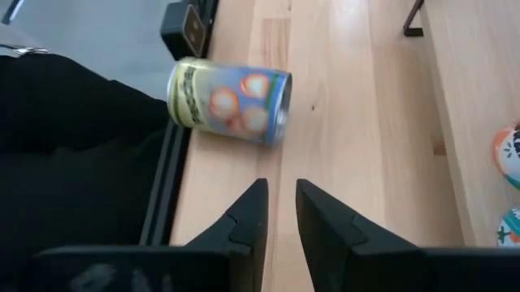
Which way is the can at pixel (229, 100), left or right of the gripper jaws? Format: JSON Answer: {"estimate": "left"}
